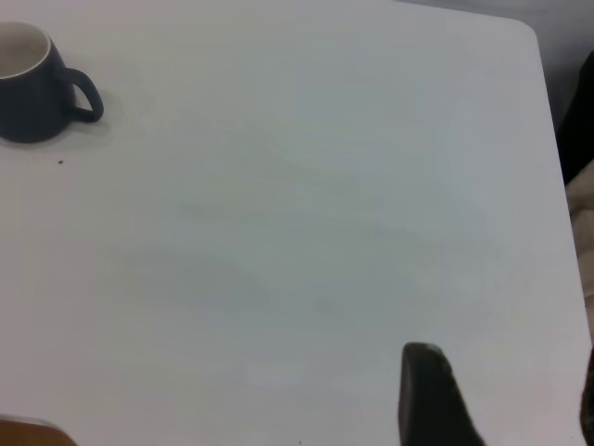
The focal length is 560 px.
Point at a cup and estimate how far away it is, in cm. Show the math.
Position in the image: (38, 99)
Edge pixels: (51, 41), (51, 137)
Apparent span = 137 - 41 = 96 px
Physical span: about 9.7 cm
Depth = focal length * physical span / apparent span = 560 * 9.7 / 96 = 56.6 cm
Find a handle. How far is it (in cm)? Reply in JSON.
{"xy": [69, 74], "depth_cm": 52.2}
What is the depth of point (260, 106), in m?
0.619
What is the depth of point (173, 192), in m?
0.552
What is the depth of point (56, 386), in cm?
45.0
